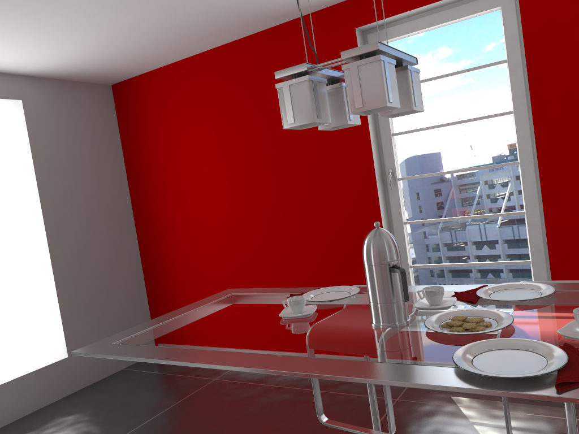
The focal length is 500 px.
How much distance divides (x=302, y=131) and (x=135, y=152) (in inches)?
71.3

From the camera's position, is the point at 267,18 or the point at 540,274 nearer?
the point at 540,274

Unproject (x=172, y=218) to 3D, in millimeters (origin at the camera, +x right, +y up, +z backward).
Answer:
(-1053, -18, -4524)

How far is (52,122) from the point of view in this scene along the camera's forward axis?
13.7ft

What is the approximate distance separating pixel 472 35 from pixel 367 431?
240 centimetres

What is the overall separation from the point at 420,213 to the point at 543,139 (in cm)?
89

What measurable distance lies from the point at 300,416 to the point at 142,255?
2412 millimetres

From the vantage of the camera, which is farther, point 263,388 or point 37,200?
point 37,200

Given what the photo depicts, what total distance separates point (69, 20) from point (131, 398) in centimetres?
268

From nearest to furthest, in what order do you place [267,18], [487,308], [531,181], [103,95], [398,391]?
[487,308] → [531,181] → [398,391] → [267,18] → [103,95]

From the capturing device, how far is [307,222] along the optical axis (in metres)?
3.78

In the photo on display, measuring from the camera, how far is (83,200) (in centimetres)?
436

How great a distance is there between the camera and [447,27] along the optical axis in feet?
10.5

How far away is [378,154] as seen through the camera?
3518mm

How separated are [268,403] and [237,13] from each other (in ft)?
8.56

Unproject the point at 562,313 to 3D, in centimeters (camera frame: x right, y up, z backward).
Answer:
(69, -24, -127)

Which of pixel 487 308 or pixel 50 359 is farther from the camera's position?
pixel 50 359

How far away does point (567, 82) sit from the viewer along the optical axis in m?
2.77

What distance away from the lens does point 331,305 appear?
169 cm

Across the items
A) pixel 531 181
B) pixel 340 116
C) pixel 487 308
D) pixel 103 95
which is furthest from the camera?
pixel 103 95

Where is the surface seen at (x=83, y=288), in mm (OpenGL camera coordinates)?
(-1758, -610, -4277)

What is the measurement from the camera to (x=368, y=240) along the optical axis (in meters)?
1.37

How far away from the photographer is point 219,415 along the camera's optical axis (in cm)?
329
